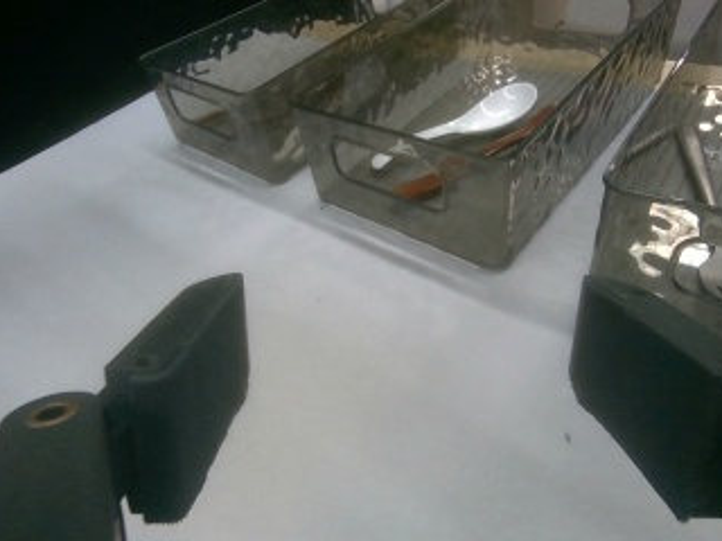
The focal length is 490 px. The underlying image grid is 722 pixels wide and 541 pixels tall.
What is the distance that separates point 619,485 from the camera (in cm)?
19.0

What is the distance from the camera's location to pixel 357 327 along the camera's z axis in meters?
0.269

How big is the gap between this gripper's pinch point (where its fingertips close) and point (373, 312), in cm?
16.3

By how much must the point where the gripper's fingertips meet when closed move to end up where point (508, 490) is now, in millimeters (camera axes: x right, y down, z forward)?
(50, 82, 84)

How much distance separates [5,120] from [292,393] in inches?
22.86

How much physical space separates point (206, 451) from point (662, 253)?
0.653ft

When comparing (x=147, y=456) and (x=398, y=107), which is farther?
(x=398, y=107)

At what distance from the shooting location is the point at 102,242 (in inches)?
14.43

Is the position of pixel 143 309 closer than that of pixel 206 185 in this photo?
Yes

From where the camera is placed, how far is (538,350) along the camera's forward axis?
0.239 meters

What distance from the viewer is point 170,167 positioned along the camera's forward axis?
1.403 ft

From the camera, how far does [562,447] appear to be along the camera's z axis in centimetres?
20.5

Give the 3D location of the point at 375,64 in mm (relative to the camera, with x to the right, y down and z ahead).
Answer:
(11, -149, 353)

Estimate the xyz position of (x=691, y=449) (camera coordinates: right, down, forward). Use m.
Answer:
(0.047, 0.026, 0.069)

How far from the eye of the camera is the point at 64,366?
0.286 metres

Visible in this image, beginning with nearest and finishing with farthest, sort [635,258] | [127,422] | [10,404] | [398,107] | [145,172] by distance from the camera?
[127,422] → [635,258] → [10,404] → [398,107] → [145,172]

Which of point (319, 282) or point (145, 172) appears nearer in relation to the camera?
point (319, 282)

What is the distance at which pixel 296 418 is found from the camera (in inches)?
9.33

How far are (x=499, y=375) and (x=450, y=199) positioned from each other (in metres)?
0.094

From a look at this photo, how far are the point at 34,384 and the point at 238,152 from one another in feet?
0.688

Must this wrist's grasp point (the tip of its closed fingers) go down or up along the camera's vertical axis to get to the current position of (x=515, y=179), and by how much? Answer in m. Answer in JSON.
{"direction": "up", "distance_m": 0.051}

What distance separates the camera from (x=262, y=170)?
376mm

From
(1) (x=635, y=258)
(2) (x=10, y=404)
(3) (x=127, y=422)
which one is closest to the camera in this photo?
(3) (x=127, y=422)

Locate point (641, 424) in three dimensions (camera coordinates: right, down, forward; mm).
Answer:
(46, 25, 79)

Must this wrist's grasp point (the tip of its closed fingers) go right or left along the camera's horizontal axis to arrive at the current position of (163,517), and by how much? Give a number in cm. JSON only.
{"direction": "left", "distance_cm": 3.8}

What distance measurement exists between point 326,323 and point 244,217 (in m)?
0.126

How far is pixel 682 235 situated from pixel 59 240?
1.332ft
